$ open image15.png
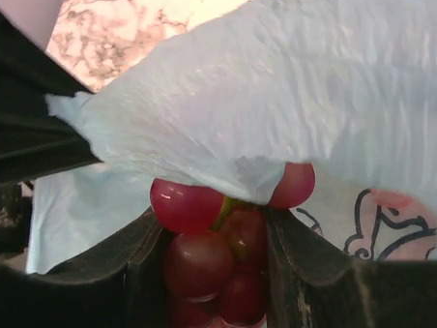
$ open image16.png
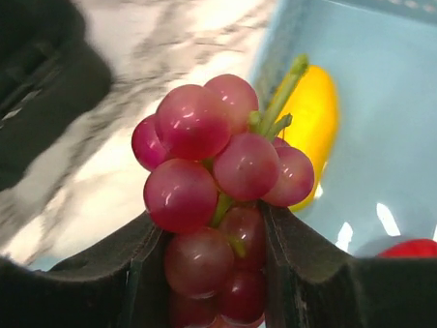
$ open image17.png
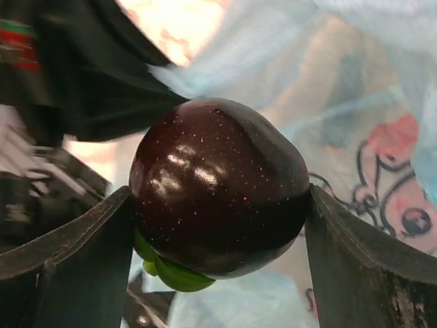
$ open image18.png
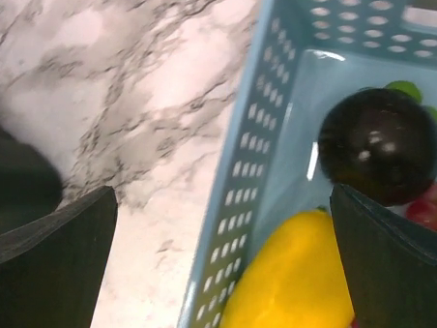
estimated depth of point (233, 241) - 8.5 inches.
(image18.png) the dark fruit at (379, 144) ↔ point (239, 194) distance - 3.0 inches.
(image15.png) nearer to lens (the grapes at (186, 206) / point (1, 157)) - The grapes at (186, 206).
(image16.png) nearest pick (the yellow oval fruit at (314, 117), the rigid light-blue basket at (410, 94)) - The yellow oval fruit.
